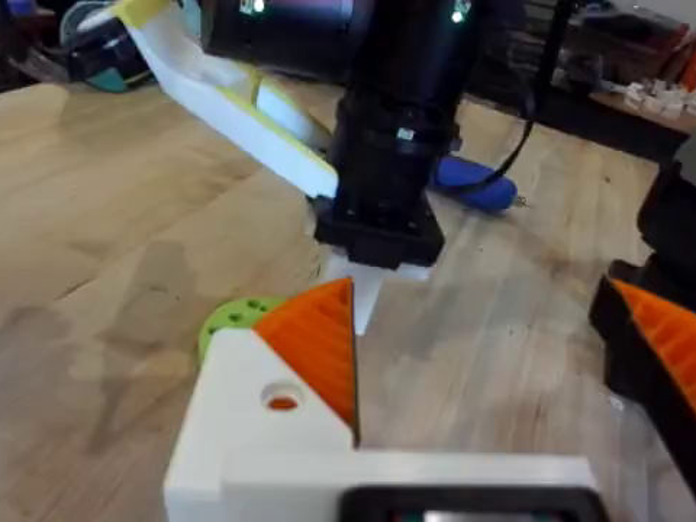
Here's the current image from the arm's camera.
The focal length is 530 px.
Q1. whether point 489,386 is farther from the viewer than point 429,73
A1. Yes

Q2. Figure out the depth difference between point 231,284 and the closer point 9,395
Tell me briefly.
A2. Around 11.4 cm deeper.

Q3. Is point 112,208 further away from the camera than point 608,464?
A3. Yes

